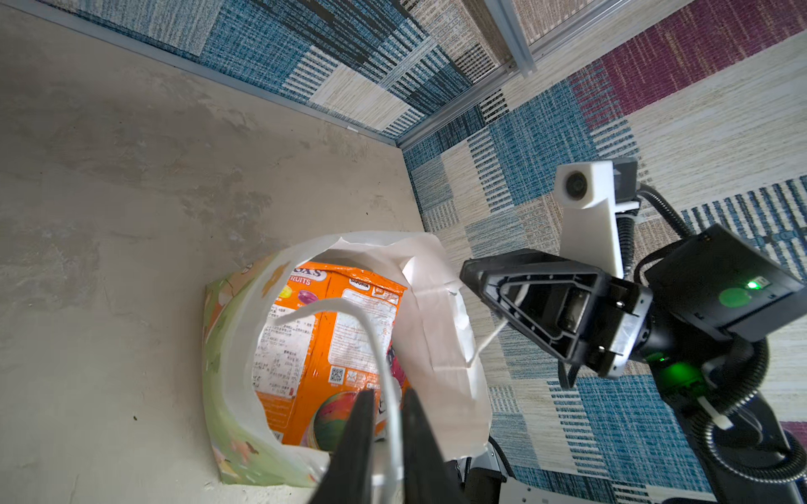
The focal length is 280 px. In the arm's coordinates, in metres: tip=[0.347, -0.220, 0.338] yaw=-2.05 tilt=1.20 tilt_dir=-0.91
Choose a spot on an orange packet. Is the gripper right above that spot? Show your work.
Orange packet: at (315, 363)
Going straight down, the gripper lands at: (386, 406)
Offset right in the image: about 0.062 m (measured in the arm's xy plane; from this camera angle, the point appears left of the landing spot)
Offset up in the image: about 0.038 m
Image right, in the arm's axes = (cos(yaw), sin(yaw)) = (cos(-2.05), sin(-2.05)) = (-0.461, -0.887)
Image up, in the arm's axes = (-sin(yaw), cos(yaw)) = (0.887, -0.461)
Move = offset right * image right + offset up * image up = 0.062 * (-0.461, -0.887) + 0.038 * (0.887, -0.461) = (0.005, -0.073) m
Goal = tip + move = (0.347, -0.220) + (0.005, -0.073) = (0.352, -0.293) m
Distance to move = sqrt(0.005^2 + (-0.073)^2) = 0.073 m
Lined up (within 0.02 m)? 0.073 >= 0.02, so no
